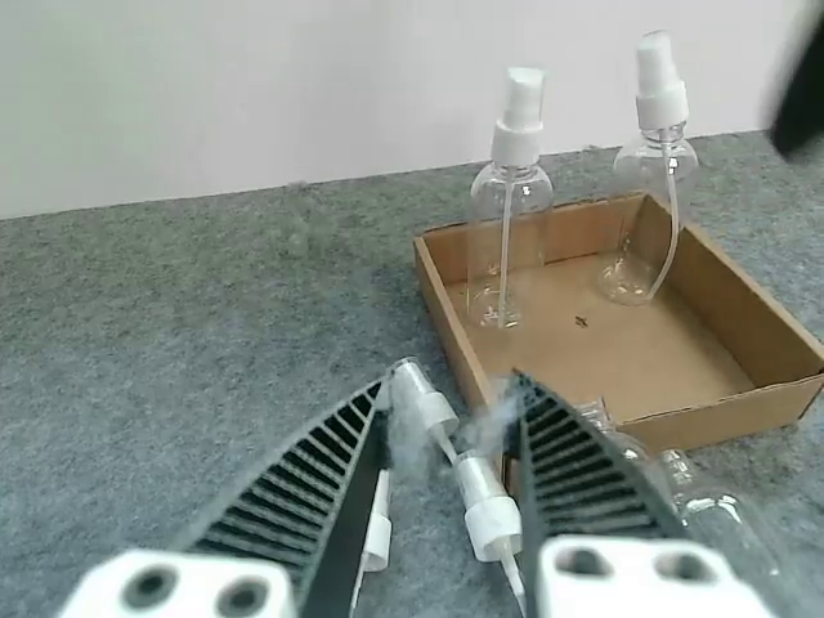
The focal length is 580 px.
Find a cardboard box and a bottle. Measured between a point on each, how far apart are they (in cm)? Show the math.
Cardboard box: pixel (704, 366), depth ≈ 31.2 cm
Bottle: pixel (505, 243), depth ≈ 30.7 cm
Gap in the image plane ≈ 12.5 cm
Depth gap = 31.2 - 30.7 = 0.5 cm
Distance = √(gap in the image plane² + depth gap²) = √(12.5² + 0.5²) = 12.5 cm
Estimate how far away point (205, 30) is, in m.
0.39
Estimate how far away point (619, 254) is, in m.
0.37
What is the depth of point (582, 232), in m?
0.37
